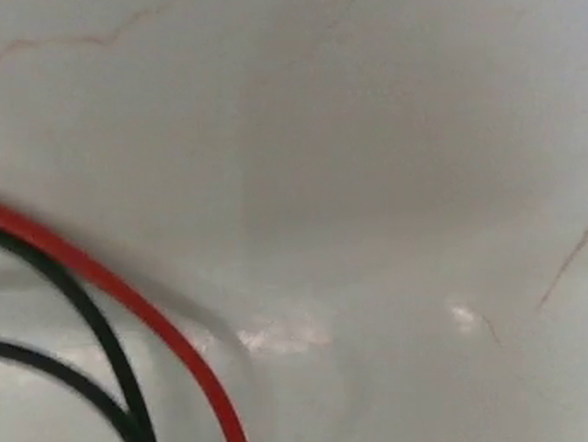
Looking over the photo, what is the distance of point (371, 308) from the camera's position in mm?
120

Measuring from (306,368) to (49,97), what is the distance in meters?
0.062

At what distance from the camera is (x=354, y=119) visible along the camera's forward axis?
0.109 m

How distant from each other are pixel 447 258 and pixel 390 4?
0.043 meters

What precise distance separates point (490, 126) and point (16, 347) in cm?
8.8

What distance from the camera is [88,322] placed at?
4.60 inches

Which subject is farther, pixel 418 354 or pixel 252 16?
pixel 418 354

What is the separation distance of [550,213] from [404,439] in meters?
0.052

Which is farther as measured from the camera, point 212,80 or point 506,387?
point 506,387

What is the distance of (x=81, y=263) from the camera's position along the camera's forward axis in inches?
4.46

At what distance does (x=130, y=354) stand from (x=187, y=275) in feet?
0.061

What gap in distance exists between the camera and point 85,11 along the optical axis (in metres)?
0.101

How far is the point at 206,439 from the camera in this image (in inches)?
4.98

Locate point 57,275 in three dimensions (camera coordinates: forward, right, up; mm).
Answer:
(113, -39, -9)

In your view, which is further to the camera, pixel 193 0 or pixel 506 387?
pixel 506 387

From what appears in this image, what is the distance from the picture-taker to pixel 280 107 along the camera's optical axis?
10.8 cm

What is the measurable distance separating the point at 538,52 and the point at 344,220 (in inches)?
1.61

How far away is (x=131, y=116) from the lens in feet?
0.350

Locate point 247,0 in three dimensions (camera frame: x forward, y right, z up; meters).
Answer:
(0.102, -0.007, 0.032)

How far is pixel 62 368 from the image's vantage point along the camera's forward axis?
0.391ft

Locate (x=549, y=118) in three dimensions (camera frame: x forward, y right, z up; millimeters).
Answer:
(111, 42, 17)
